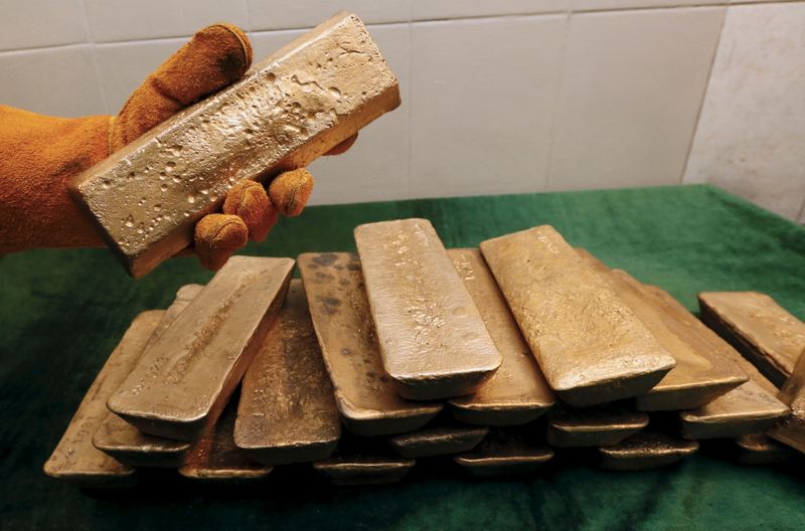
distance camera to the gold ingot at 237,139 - 54.6 centimetres.
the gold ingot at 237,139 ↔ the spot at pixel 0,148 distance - 16.2 centimetres.
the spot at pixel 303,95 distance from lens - 56.4 centimetres.
